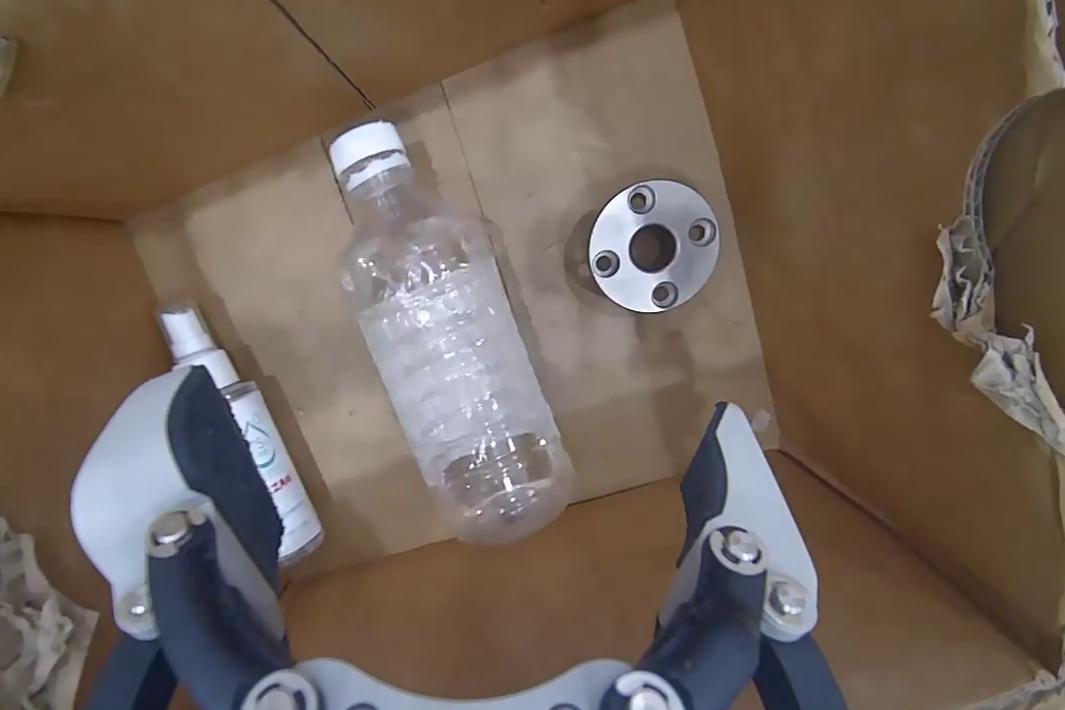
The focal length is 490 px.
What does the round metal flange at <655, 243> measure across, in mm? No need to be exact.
Approximately 61 millimeters
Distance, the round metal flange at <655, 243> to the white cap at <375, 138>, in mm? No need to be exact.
Approximately 134 millimeters
